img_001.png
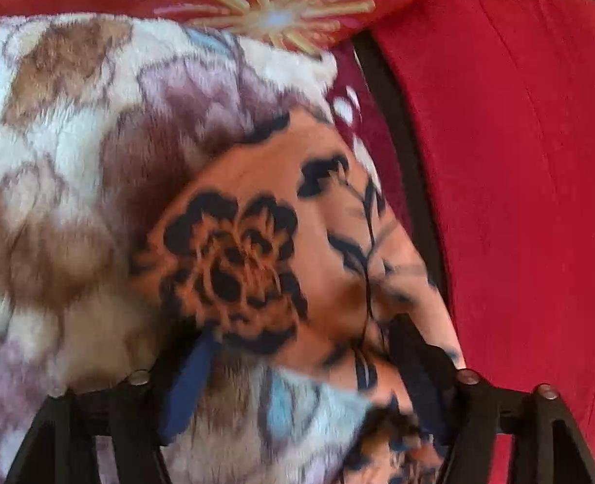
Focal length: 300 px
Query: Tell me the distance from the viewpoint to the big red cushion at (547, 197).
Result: The big red cushion at (547, 197) sits about 21.3 centimeters away.
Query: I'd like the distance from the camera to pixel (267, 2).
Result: About 10.8 centimeters from the camera.
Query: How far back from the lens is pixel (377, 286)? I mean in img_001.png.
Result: Approximately 11.4 centimeters.
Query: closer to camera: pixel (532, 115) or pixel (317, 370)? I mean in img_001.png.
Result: The nearer one is pixel (317, 370).
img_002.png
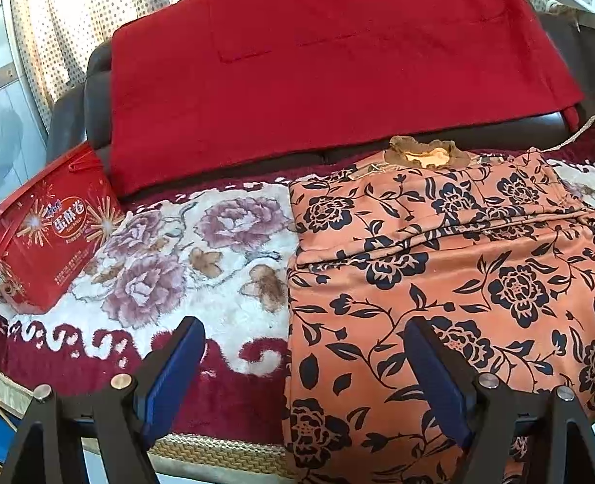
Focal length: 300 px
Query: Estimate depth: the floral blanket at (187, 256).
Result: The floral blanket at (187, 256) sits about 38.9 centimeters away.
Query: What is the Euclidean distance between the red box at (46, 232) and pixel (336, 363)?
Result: Roughly 46.8 centimeters.
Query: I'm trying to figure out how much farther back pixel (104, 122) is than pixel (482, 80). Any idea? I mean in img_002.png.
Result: That's about 16.0 centimeters.
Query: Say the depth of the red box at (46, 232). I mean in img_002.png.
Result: 35.4 centimeters or so.
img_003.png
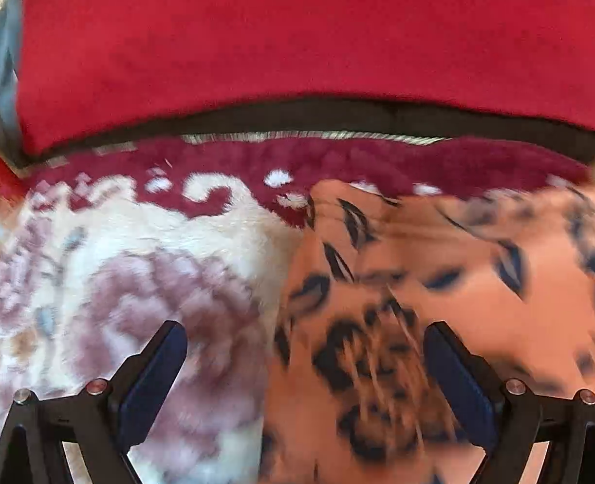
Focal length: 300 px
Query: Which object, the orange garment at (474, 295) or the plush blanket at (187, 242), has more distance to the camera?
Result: That's the plush blanket.
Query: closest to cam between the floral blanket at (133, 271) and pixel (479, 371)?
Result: Pixel (479, 371) is in front.
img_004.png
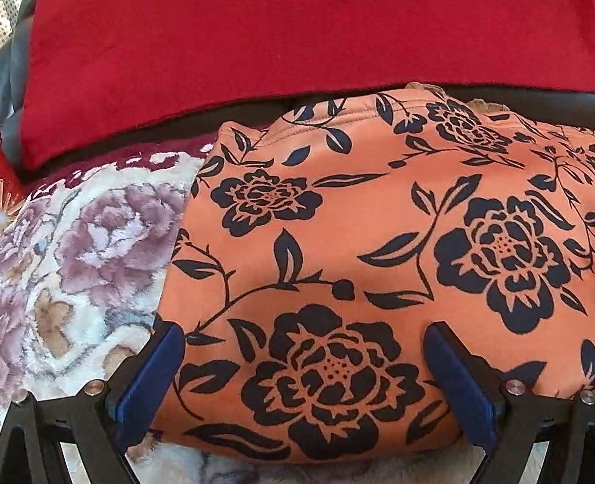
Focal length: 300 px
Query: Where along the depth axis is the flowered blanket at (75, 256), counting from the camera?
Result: Looks like 19.8 centimeters.
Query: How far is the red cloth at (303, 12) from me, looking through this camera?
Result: It's 28.9 centimeters away.
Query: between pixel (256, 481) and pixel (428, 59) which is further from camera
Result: Pixel (428, 59).
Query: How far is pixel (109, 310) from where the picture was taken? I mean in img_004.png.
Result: 17.1 centimeters.
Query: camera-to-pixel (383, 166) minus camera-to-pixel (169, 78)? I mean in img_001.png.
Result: Approximately 9.2 centimeters.
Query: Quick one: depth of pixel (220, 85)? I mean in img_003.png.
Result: Roughly 22.9 centimeters from the viewpoint.
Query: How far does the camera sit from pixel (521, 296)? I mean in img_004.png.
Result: Close to 10.1 centimeters.
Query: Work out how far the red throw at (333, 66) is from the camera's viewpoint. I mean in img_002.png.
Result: Roughly 53.9 centimeters from the viewpoint.
